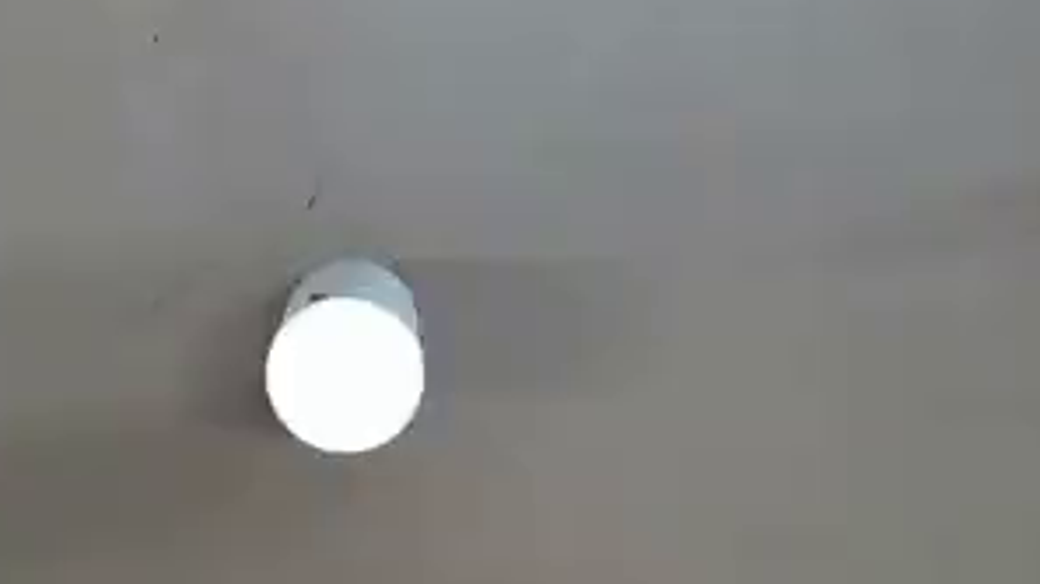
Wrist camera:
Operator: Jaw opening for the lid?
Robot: 5.6 centimetres.
